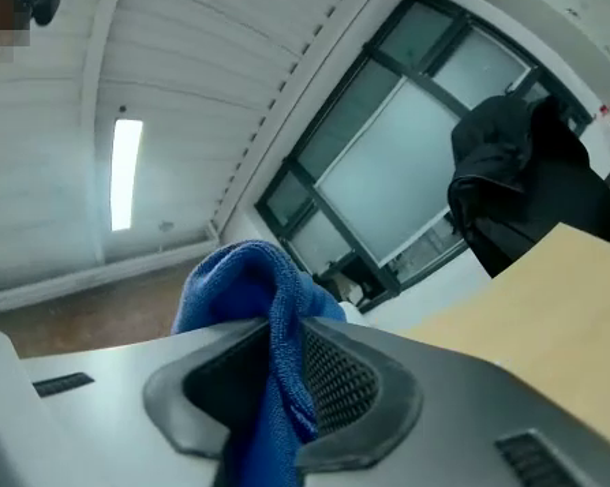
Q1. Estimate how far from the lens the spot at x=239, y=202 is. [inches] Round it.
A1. 118 inches.

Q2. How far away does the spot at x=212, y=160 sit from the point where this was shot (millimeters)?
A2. 2261 millimeters.

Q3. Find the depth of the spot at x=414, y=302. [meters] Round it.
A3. 2.04 meters.

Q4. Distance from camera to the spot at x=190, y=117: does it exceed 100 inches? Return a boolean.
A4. False

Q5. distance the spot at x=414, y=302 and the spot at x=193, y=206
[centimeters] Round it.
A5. 309 centimeters.

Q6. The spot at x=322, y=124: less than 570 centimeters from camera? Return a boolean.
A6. True

